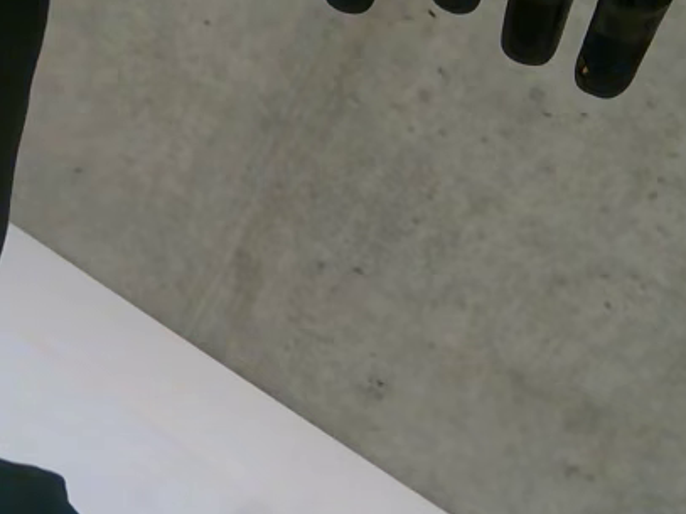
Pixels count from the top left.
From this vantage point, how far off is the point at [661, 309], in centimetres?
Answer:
61.3 centimetres or so.
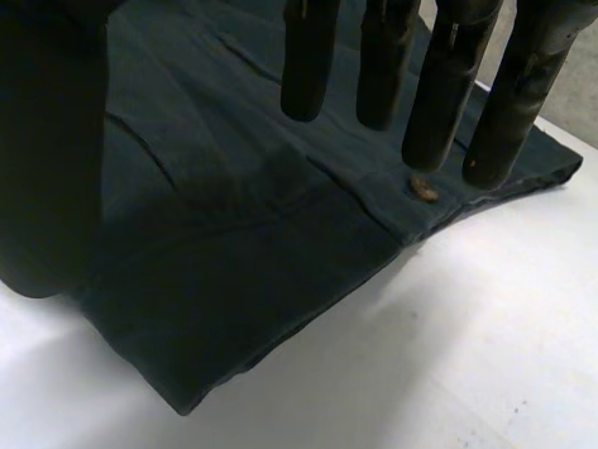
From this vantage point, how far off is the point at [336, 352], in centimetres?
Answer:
16.9 centimetres or so.
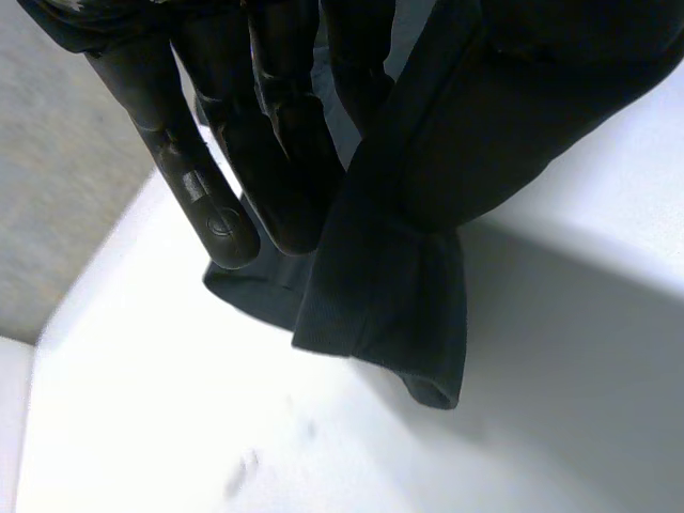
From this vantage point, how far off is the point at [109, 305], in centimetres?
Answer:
58.7 centimetres or so.
